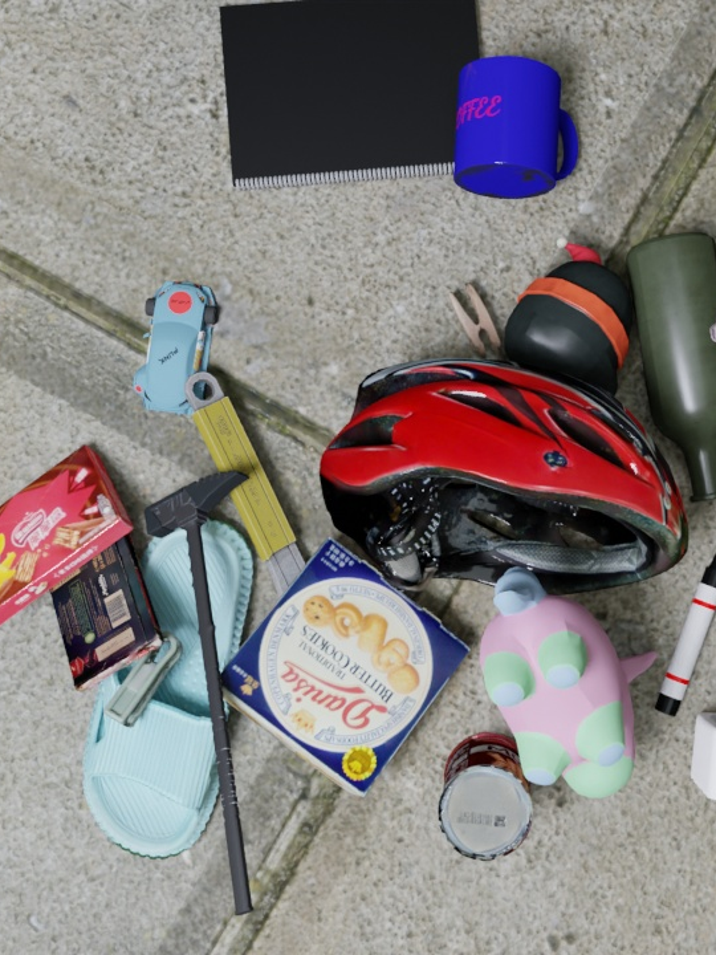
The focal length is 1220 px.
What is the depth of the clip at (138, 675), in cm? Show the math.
Edges: (171, 635), (116, 721)
Actual span ≈ 7.7 cm
Span in the image = √((171 - 116)² + (721 - 635)²) = 102 px
Depth = focal length × actual span / span in the image = 1220 × 7.7 / 102 = 92.1 cm
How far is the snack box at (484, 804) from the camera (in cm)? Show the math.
Edges: (484, 732), (484, 860)
Actual span ≈ 9.8 cm
Span in the image = 860 - 732 = 128 px
Depth = focal length × actual span / span in the image = 1220 × 9.8 / 128 = 93.4 cm
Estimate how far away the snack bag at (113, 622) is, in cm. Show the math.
Edges: (126, 537), (79, 689)
Actual span ≈ 12.3 cm
Span in the image = √((126 - 79)² + (689 - 537)²) = 159 px
Depth = focal length × actual span / span in the image = 1220 × 12.3 / 159 = 94.4 cm
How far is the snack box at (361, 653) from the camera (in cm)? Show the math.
Edges: (399, 590), (285, 745)
Actual span ≈ 14.8 cm
Span in the image = √((399 - 285)² + (745 - 590)²) = 192 px
Depth = focal length × actual span / span in the image = 1220 × 14.8 / 192 = 94.0 cm
